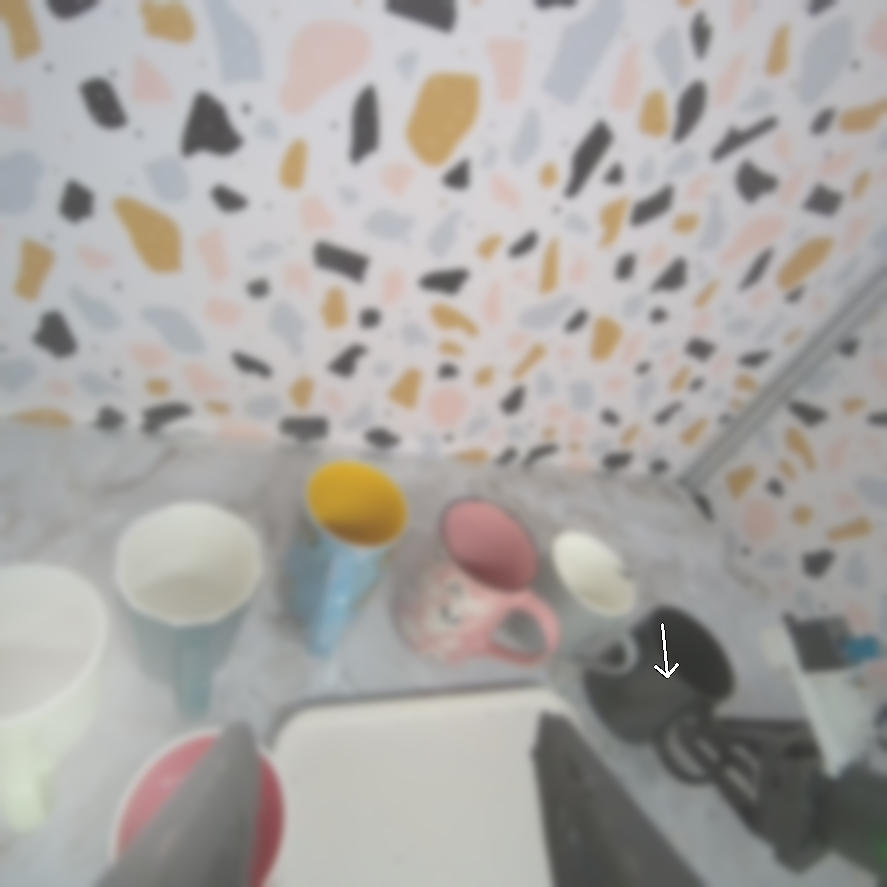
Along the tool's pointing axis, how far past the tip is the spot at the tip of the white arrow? 23 cm.
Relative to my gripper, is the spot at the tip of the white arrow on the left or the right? Right.
